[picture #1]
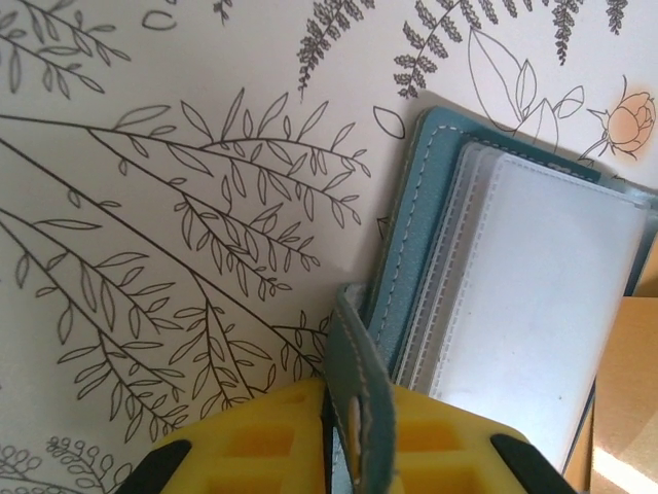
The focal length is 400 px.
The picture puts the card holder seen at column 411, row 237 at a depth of 3.5 inches.
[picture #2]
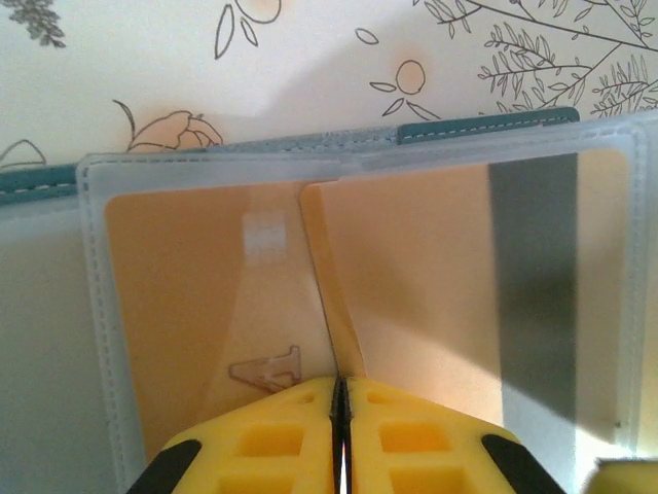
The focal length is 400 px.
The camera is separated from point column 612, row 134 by 5.2 inches.
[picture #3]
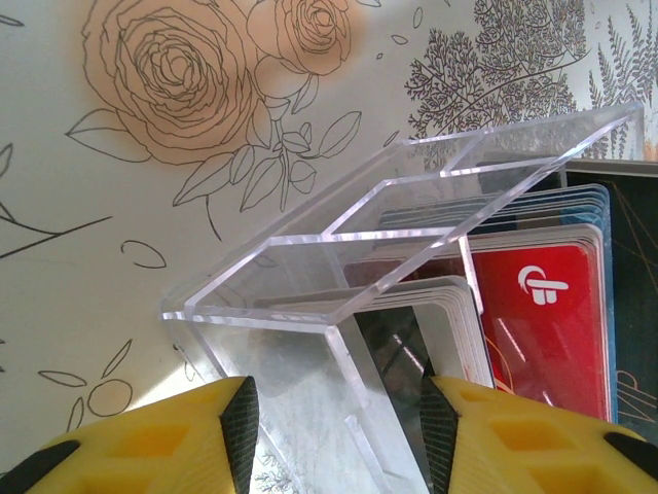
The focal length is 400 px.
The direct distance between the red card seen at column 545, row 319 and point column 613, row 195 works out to 1.4 inches.
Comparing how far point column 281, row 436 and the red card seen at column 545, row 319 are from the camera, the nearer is the red card seen at column 545, row 319.
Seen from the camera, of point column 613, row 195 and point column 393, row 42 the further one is point column 393, row 42.
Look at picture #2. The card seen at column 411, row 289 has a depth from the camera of 4.0 inches.
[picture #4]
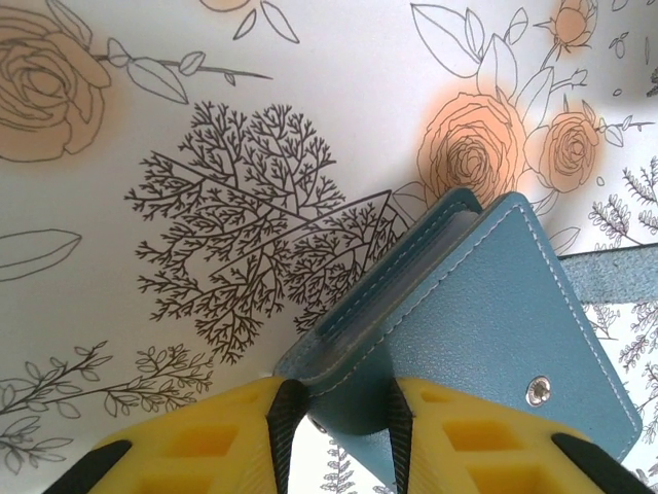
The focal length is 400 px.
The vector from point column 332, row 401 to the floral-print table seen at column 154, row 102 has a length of 2.9 inches.
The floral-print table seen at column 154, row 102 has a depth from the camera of 3.1 inches.
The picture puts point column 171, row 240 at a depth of 3.4 inches.
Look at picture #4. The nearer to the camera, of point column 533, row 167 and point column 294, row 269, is point column 294, row 269.
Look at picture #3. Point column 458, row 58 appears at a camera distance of 6.0 inches.
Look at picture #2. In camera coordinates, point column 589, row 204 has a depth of 5.0 inches.
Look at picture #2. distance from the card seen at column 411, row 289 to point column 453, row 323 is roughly 0.7 inches
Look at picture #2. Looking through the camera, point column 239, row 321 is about 3.4 inches away.
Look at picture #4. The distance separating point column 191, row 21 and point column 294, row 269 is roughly 2.3 inches.
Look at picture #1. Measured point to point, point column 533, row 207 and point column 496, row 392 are 1.8 inches apart.
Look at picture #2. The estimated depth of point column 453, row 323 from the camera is 4.2 inches.
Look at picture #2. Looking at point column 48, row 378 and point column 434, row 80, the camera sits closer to point column 48, row 378.
